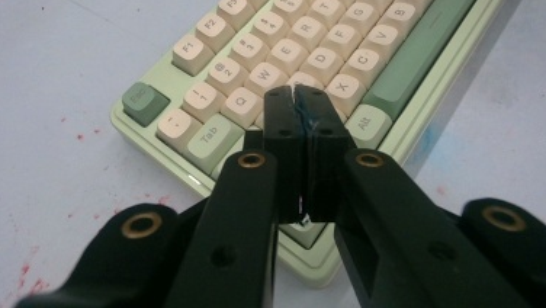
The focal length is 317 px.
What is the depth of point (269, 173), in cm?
7.1
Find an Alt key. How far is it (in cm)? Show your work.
Pixel: (366, 120)
Edges: (353, 116), (383, 137)
Size in the image = √((383 - 353)² + (137 - 116)²) = 37 px
Physical size ≈ 1.6 cm
Distance from the camera = focal length · physical size / size in the image = 317 · 1.6 / 37 = 13.7 cm
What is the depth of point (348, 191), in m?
0.071
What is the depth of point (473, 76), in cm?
17.5
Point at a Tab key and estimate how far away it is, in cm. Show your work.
Pixel: (209, 134)
Edges: (194, 164), (229, 121)
Size in the image = √((229 - 194)² + (164 - 121)²) = 55 px
Physical size ≈ 2.6 cm
Distance from the camera = focal length · physical size / size in the image = 317 · 2.6 / 55 = 15.0 cm
